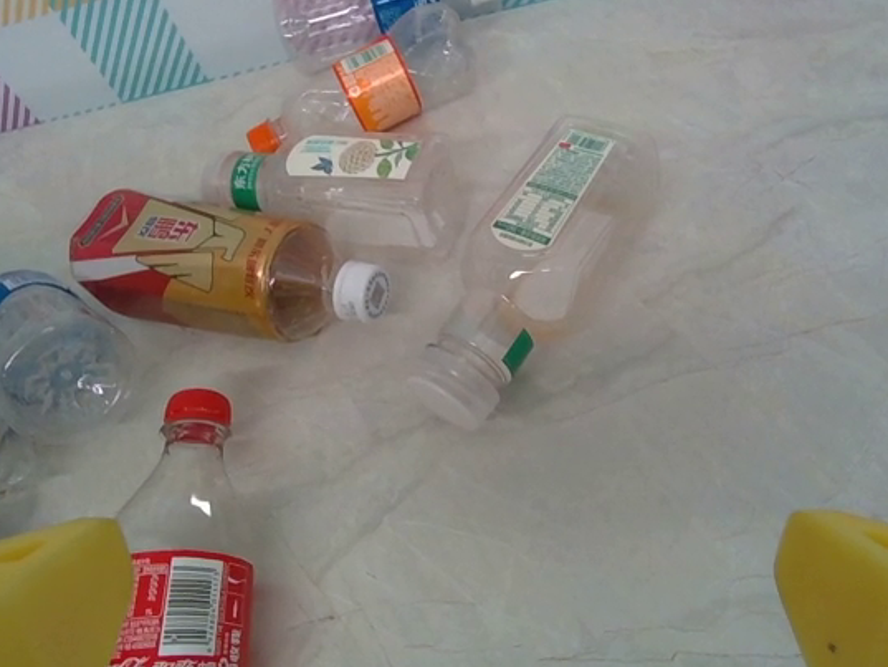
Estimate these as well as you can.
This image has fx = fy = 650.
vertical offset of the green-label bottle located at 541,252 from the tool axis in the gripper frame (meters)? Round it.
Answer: Down: 0.03 m.
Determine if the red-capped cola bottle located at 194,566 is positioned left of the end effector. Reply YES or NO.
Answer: YES.
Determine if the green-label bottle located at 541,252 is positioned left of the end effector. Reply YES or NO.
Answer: NO.
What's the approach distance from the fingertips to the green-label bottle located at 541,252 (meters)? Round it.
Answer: 0.20 m.
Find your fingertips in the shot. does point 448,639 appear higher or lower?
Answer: Lower.
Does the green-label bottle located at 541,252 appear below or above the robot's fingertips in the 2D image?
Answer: Above.
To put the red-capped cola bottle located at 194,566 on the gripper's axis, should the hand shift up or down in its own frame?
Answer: Down.
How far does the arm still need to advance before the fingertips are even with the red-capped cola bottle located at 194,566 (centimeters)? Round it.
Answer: 11 cm.
